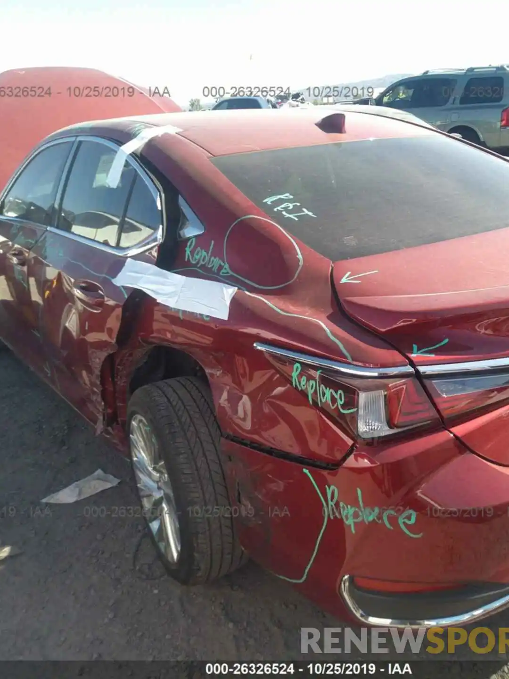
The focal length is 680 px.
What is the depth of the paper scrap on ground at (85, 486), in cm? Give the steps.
Opposite edges: (46, 503), (112, 475)
Real size ≈ 35.0 cm
Size in the image = √((112 - 46)² + (503 - 475)²) = 72 px
Distance = focal length · real size / size in the image = 680 · 35.0 / 72 = 330.6 cm
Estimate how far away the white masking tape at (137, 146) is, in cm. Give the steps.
Opposite edges: (106, 185), (173, 125)
Real size ≈ 36.6 cm
Size in the image = √((173 - 106)² + (185 - 125)²) = 90 px
Distance = focal length · real size / size in the image = 680 · 36.6 / 90 = 276.5 cm
